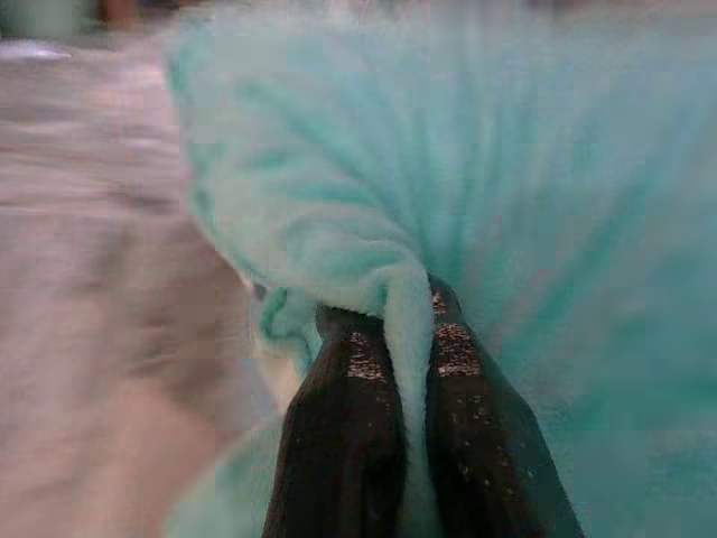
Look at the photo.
Q1. What distance is the spot at [338, 188] from the camera at in centimetres?
A1. 10.7

Q2. What distance is the spot at [588, 369] from the camera at in centimetres?
A2. 9.5

Q3. What distance is the spot at [344, 368] from the camera at in centimetres?
A3. 6.4

Q4. What distance is the spot at [327, 173] from the camera at in centimetres?
A4. 11.2

Q5. What distance is the spot at [429, 183] from the camera at in centimetres?
A5. 12.0

Q6. What distance is the spot at [34, 296] from the camera at in centimetres?
A6. 95.2

